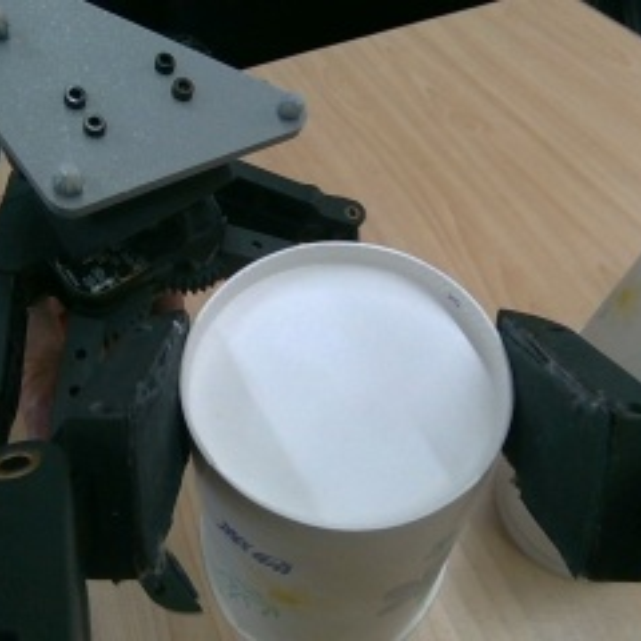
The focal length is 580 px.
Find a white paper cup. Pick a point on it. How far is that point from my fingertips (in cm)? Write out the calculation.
Where the fingertips would meet: pixel (335, 364), depth ≈ 11.2 cm
White paper cup: pixel (348, 380), depth ≈ 8.8 cm
Ahead = object depth - fingertip depth = 8.8 - 11.2 = -2.4 cm
Right of the fingertips ≈ 0.0 cm
Down from the fingertips ≈ 0.1 cm
Distance = sqrt(ahead^2 + right^2 + down^2) = sqrt((-2.4)^2 + 0.0^2 + 0.1^2) = 2.4 cm
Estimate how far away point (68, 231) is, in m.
0.14
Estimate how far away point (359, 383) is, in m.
0.09
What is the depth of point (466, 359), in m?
0.09
